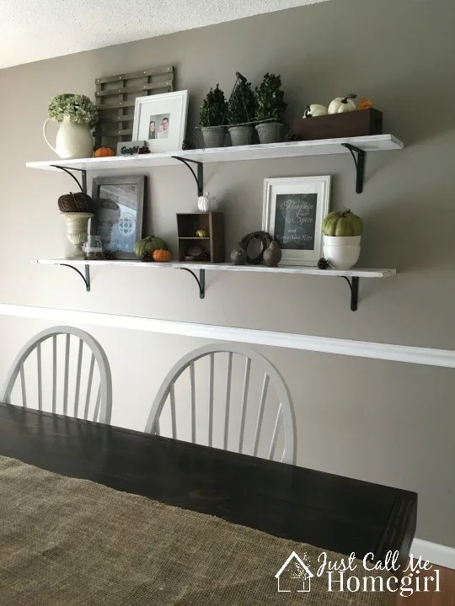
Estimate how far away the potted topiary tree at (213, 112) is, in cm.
213.1
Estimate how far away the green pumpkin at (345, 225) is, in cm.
188.8
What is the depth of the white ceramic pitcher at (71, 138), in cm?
243.6
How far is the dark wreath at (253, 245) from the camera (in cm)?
215.8
